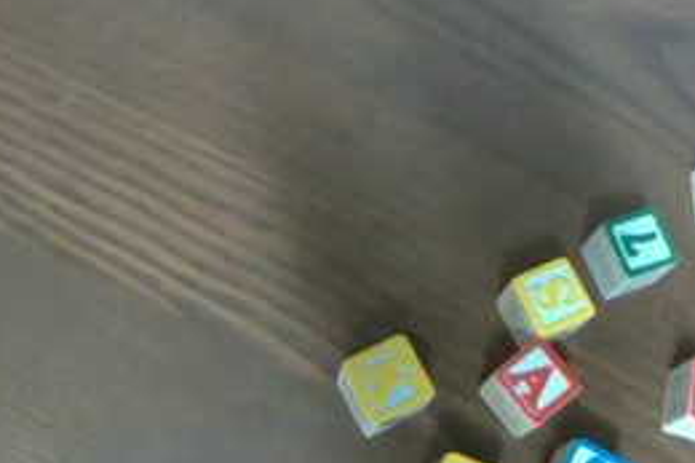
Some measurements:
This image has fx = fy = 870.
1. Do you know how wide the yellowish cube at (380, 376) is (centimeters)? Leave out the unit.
3.3
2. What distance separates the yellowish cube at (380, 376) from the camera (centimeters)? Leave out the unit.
36.4
